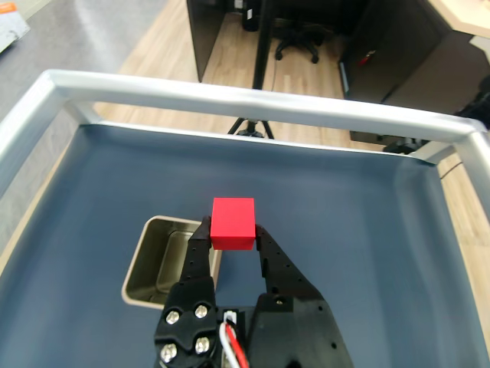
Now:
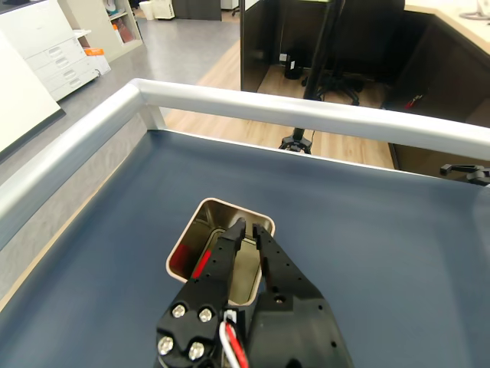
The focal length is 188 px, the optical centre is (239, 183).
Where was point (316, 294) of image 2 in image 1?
on the gripper
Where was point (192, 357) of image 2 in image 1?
on the gripper
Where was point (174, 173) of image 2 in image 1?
[119, 174]
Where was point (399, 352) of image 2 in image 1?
hidden
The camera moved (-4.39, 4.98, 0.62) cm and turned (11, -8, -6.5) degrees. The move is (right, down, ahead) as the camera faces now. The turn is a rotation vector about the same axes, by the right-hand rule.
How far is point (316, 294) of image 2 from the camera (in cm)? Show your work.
Match in image 1: it moves with the camera, so can't triangulate
Estimated depth ≈ 8.2 cm
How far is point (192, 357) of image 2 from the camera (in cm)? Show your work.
Match in image 1: it moves with the camera, so can't triangulate
Estimated depth ≈ 6.7 cm
